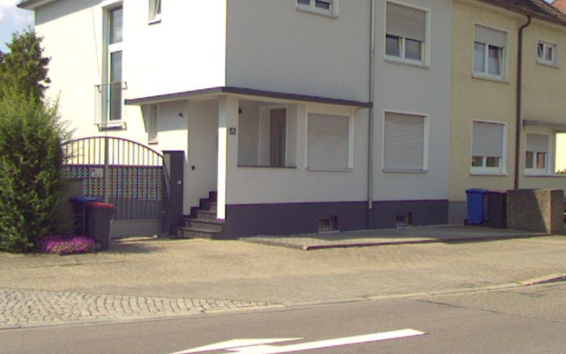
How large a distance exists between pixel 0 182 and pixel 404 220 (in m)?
11.8

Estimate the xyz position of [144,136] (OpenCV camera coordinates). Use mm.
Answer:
(-3554, -1012, 18426)

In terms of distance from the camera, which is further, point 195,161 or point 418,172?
point 418,172

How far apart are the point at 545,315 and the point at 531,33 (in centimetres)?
1824

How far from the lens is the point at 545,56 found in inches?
1027

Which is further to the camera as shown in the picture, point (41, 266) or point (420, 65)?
point (420, 65)

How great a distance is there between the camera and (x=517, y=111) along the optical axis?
24.6m

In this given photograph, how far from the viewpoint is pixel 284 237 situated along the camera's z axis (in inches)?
633

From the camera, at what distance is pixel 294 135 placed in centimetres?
1766

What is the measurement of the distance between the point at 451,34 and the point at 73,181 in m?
12.8

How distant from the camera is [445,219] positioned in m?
21.9

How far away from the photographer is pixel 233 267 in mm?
12007

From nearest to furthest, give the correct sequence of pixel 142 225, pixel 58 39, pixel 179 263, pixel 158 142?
pixel 179 263 < pixel 142 225 < pixel 158 142 < pixel 58 39

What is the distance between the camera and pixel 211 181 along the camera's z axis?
1753 cm

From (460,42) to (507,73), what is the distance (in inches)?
130

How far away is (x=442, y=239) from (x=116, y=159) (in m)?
8.66

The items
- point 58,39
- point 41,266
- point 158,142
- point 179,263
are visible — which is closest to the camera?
point 41,266

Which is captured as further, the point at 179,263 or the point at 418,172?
the point at 418,172

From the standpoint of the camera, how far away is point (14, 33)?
15.9m

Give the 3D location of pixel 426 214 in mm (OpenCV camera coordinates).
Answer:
(4049, 1040, 21211)

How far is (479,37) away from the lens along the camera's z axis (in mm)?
23110

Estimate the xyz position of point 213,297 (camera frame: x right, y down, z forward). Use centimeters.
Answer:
(-90, 150, 937)

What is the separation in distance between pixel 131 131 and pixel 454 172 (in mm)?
9692
